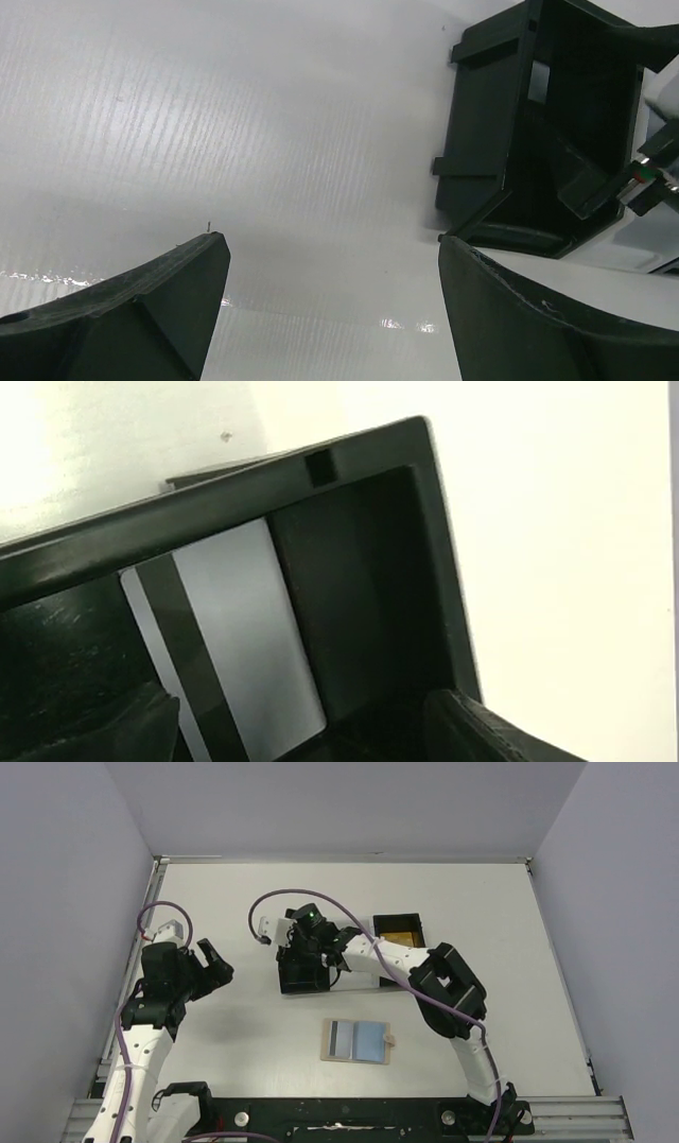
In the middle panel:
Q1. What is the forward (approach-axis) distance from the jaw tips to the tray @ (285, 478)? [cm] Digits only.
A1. 1.5

